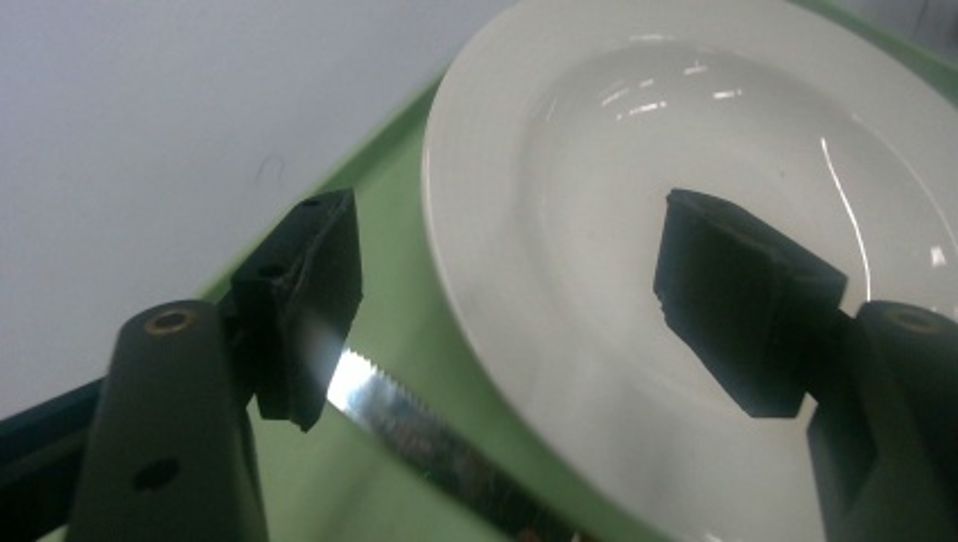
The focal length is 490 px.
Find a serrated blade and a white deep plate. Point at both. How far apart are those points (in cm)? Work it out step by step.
Serrated blade: pixel (367, 396), depth ≈ 14.3 cm
White deep plate: pixel (613, 100), depth ≈ 19.8 cm
Difference across the image ≈ 13.7 cm
Depth difference = 19.8 − 14.3 = 5.5 cm
Straight-line distance = √(difference across the image² + depth difference²) = √(13.7² + 5.5²) = 14.8 cm
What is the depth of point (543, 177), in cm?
18.1
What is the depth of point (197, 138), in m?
0.18
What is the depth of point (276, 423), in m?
0.14
